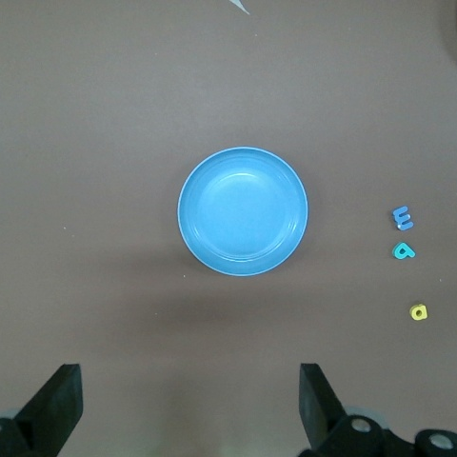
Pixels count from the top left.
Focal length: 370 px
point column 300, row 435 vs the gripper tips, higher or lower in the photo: lower
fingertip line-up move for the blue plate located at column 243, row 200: right by 5.3 centimeters; up by 7.6 centimeters
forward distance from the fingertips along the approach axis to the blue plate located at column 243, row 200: 42.2 centimeters
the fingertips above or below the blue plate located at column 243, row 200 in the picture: below
